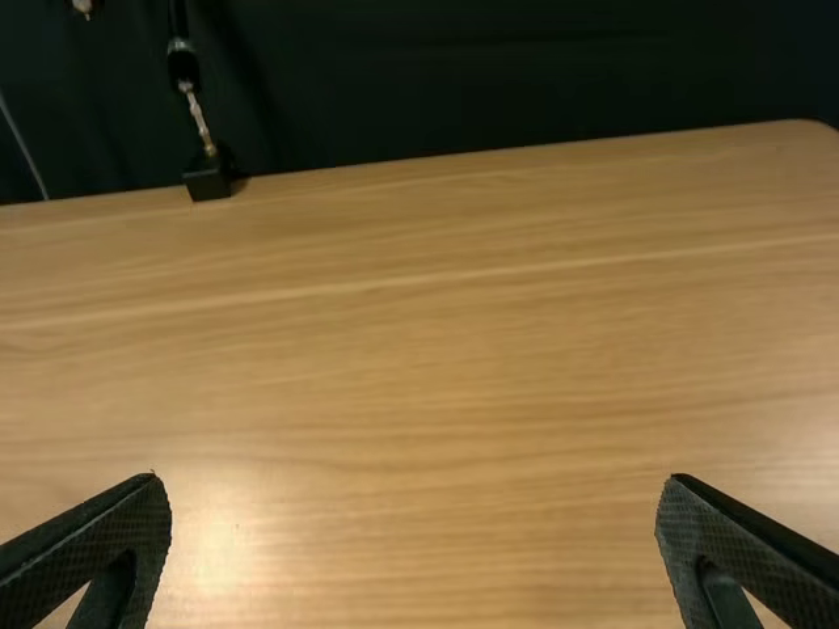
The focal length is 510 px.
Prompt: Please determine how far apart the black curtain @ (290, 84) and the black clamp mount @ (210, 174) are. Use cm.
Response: around 17.2cm

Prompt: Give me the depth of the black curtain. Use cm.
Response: around 64.4cm

